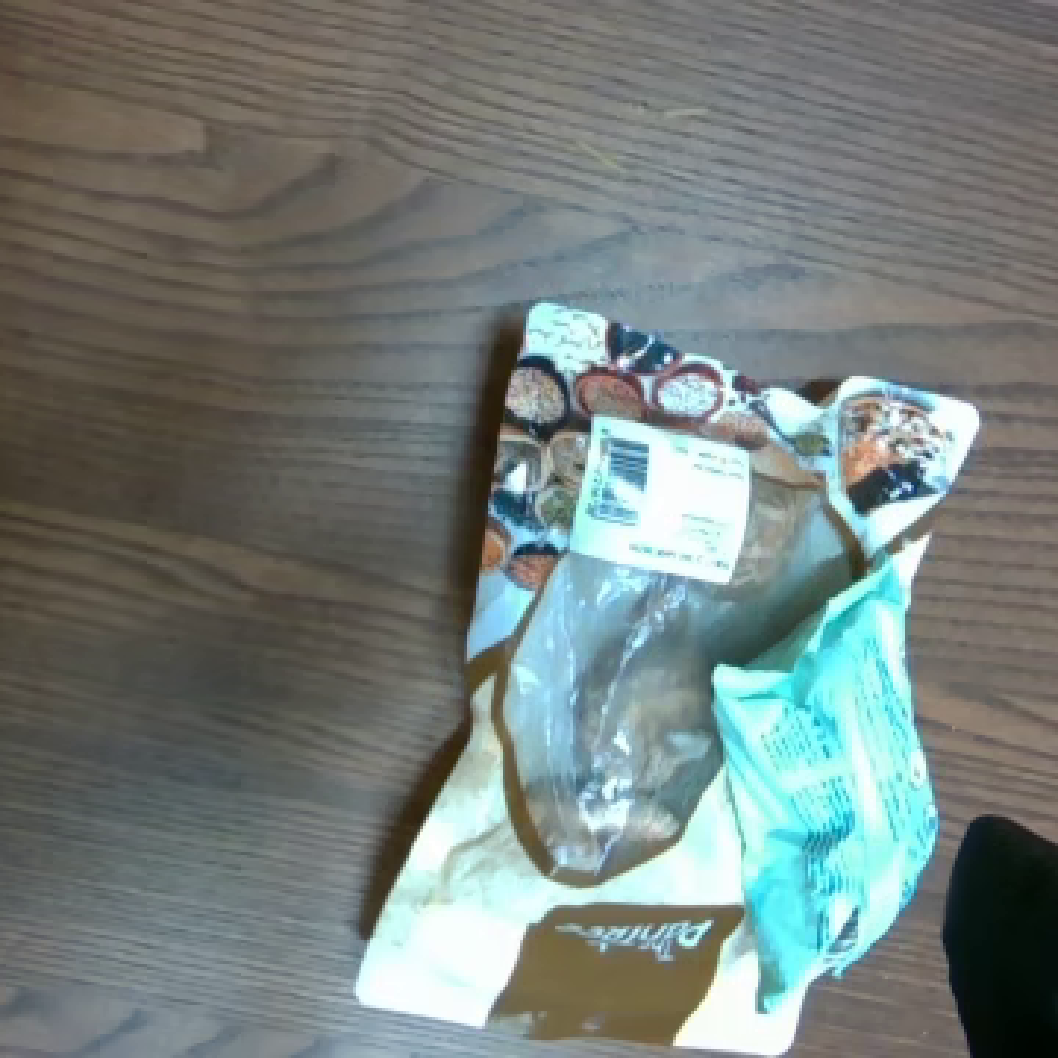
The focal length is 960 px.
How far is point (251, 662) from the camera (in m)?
0.306
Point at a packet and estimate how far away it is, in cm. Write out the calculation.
Position in the image: (674, 847)
Opposite edges: (468, 656), (922, 764)
Apparent span = sqrt((922 - 468)**2 + (764 - 656)**2) = 467 px
True span ~ 14.0 cm
Distance = focal length * true span / apparent span = 960 * 14.0 / 467 = 28.8 cm
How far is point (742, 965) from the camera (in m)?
0.313
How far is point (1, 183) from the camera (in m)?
0.282
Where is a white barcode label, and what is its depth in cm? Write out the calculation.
Position in the image: (659, 518)
Opposite edges: (584, 484), (745, 517)
Apparent span = sqrt((745 - 584)**2 + (517 - 484)**2) = 164 px
True span ~ 4.9 cm
Distance = focal length * true span / apparent span = 960 * 4.9 / 164 = 28.7 cm
